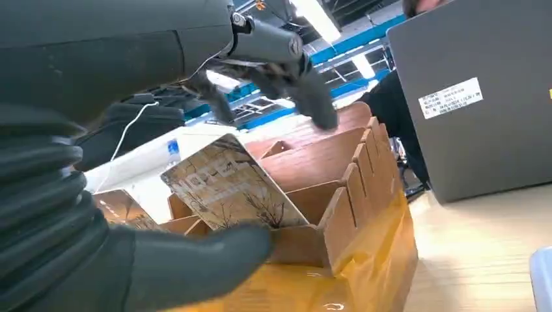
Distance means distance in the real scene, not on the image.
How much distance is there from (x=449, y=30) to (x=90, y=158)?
0.791 m

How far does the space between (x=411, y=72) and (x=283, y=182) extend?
227mm

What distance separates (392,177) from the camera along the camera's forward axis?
0.217 m

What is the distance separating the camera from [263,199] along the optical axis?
4.70 inches

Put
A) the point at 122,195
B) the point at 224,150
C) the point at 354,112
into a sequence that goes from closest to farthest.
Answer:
the point at 224,150
the point at 122,195
the point at 354,112

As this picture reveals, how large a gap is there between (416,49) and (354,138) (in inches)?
7.97

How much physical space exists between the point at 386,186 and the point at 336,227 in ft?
0.311

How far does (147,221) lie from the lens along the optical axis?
0.164 m

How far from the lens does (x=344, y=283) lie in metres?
0.110

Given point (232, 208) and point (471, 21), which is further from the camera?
point (471, 21)

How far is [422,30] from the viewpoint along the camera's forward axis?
0.322m

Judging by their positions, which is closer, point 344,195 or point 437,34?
point 344,195

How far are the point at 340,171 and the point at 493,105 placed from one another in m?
0.247

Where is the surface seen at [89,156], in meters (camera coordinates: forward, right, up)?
(0.710, -0.470, 0.003)

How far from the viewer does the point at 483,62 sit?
31.7 centimetres

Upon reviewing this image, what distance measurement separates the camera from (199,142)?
62.2 cm

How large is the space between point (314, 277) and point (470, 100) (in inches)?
13.01

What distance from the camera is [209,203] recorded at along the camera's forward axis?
0.135 metres

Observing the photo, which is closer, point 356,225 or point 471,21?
point 356,225

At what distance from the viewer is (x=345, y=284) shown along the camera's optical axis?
110mm

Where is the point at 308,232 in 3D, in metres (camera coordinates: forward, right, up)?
(0.113, 0.013, -0.030)

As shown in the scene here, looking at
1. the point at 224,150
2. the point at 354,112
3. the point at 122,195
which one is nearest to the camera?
the point at 224,150

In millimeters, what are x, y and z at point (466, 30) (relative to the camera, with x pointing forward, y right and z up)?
(311, 213, 142)
